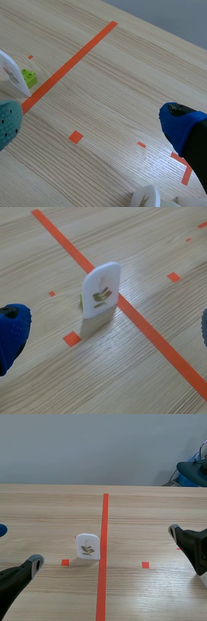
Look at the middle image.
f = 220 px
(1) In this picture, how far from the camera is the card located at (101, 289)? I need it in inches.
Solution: 12.0 in
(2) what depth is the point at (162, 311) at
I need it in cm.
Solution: 35.7 cm
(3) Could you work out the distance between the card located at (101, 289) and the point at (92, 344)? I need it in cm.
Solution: 8.0 cm
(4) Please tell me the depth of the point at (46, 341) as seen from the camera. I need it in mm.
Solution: 318 mm
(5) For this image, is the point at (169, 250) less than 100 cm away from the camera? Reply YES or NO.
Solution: YES
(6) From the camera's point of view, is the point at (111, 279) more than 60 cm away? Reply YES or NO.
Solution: NO
